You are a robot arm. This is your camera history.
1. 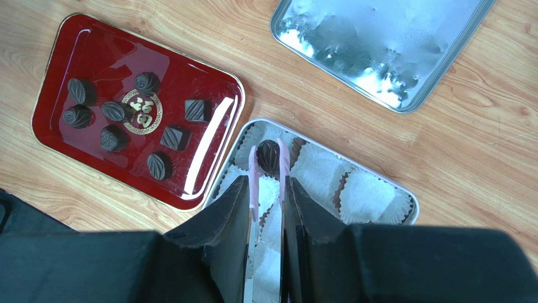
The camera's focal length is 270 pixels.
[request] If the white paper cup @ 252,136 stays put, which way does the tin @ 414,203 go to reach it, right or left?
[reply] left
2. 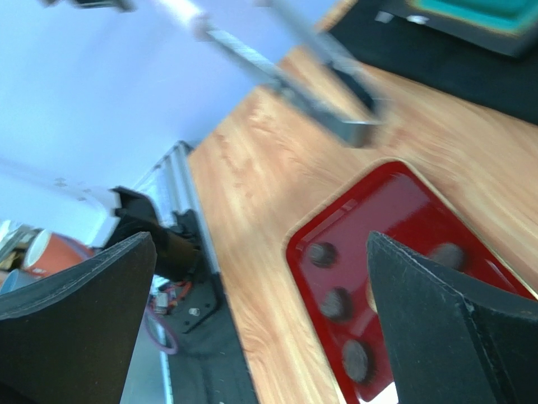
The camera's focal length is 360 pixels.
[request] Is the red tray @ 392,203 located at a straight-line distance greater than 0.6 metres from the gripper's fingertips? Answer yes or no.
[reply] No
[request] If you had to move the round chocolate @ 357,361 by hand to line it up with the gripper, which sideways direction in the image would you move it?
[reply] left
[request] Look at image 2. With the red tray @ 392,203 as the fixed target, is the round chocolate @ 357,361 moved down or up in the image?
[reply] up
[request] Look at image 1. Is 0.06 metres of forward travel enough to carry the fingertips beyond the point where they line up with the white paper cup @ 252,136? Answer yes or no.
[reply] No
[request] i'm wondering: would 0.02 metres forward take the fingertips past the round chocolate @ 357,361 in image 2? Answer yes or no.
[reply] Yes
